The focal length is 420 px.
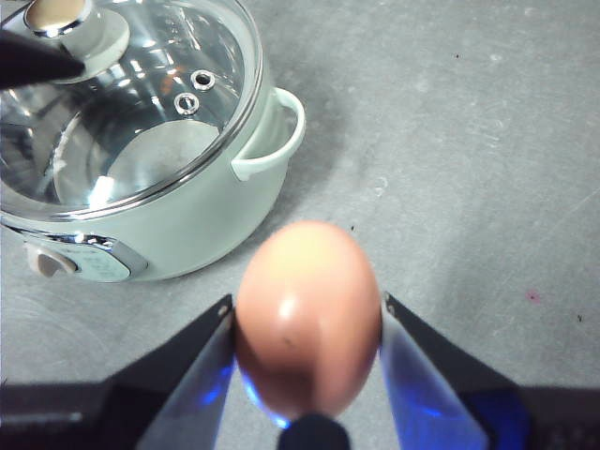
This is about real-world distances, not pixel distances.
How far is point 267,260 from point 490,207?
32.6cm

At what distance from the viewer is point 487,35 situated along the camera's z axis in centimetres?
48.1

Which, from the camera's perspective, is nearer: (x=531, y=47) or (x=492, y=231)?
(x=492, y=231)

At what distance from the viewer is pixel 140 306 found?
0.380m

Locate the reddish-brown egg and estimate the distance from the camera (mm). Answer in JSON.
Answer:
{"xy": [307, 314], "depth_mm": 103}

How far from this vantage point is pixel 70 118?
40.1 cm

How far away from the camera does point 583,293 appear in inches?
13.60

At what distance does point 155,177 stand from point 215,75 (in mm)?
111

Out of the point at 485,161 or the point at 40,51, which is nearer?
the point at 40,51

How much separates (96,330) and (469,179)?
36.7 centimetres

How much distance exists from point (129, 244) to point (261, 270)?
0.696 feet

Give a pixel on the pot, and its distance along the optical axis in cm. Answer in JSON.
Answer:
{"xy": [178, 217], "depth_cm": 29.1}

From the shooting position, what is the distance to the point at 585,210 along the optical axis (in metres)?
0.377

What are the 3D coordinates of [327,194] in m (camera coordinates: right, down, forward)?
(0.020, -0.028, 0.412)

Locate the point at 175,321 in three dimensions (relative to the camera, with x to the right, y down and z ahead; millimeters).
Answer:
(-115, 86, 371)

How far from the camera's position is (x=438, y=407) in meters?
0.086

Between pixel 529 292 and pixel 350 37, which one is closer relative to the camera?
pixel 529 292

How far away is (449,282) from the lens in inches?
14.21

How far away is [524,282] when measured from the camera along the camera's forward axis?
1.163 ft
